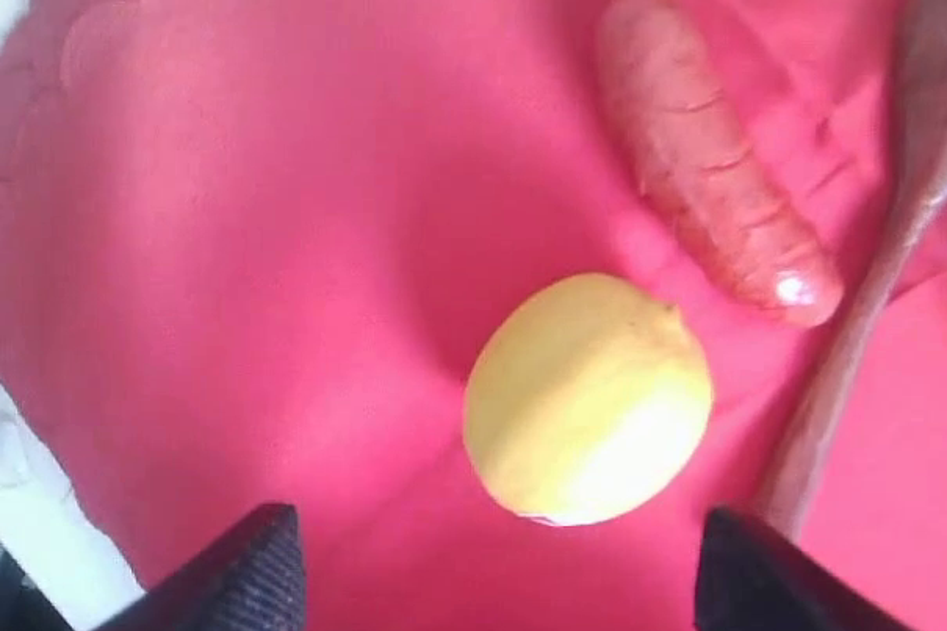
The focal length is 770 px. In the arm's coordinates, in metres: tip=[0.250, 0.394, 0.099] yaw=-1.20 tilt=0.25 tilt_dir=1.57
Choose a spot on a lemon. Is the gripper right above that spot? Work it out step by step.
Lemon: pixel (589, 390)
Where the gripper would land: (561, 428)
Error right in the image: about 0.005 m
Error up in the image: about 0.009 m
Image right, in the arm's axes = (cos(yaw), sin(yaw)) = (cos(-1.20), sin(-1.20)) = (0.362, -0.932)
Image up, in the arm's axes = (-sin(yaw), cos(yaw)) = (0.932, 0.362)
Move = error right * image right + error up * image up = 0.005 * (0.362, -0.932) + 0.009 * (0.932, 0.362) = (0.010, -0.001) m
Goal = tip + move = (0.250, 0.394) + (0.010, -0.001) = (0.260, 0.393) m
Distance to move = sqrt(0.010^2 + (-0.001)^2) = 0.010 m
Lined up (within 0.02 m)? 0.010 < 0.02, so yes
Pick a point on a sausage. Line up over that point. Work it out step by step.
Sausage: pixel (669, 110)
Where the gripper would land: (561, 428)
Error right in the image: about 0.018 m
Error up in the image: about 0.070 m
Image right, in the arm's axes = (cos(yaw), sin(yaw)) = (cos(-1.20), sin(-1.20)) = (0.362, -0.932)
Image up, in the arm's axes = (-sin(yaw), cos(yaw)) = (0.932, 0.362)
Move = error right * image right + error up * image up = 0.018 * (0.362, -0.932) + 0.070 * (0.932, 0.362) = (0.072, 0.009) m
Goal = tip + move = (0.250, 0.394) + (0.072, 0.009) = (0.322, 0.403) m
Distance to move = sqrt(0.072^2 + 0.009^2) = 0.073 m
Lined up before the move (within 0.02 m)? 0.073 >= 0.02, so no
